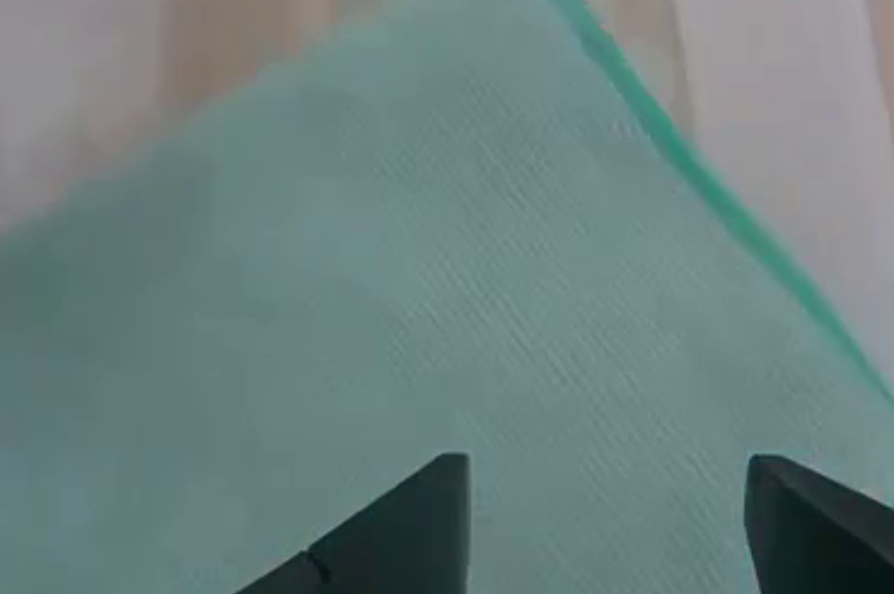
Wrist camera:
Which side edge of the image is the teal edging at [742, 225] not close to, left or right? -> left
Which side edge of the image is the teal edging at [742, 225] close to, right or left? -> right
